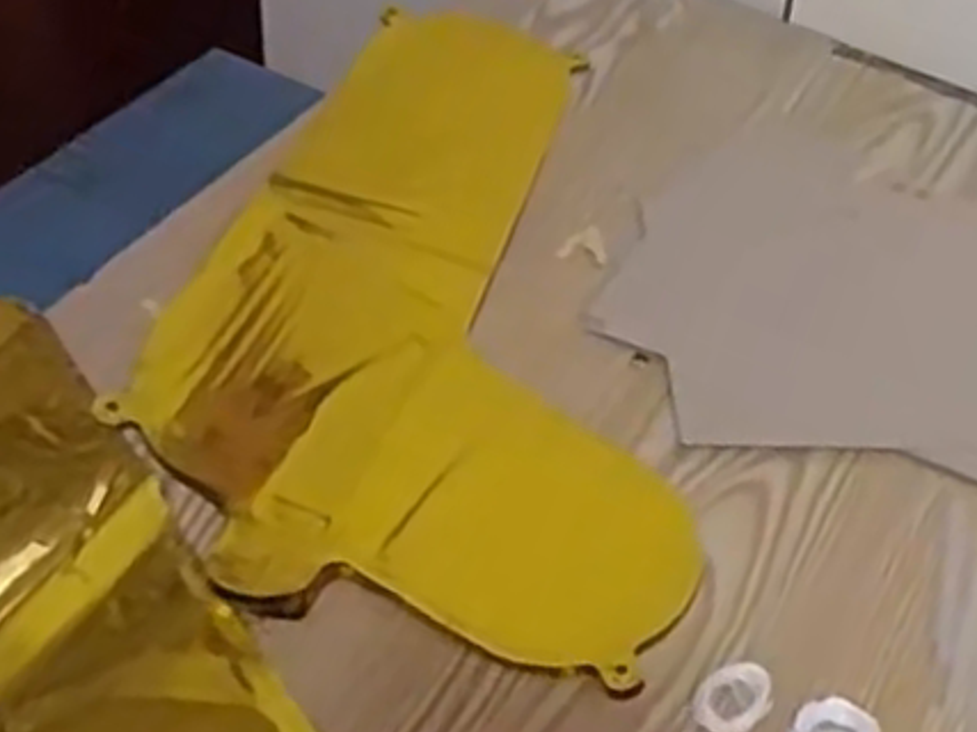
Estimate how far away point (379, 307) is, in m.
0.644
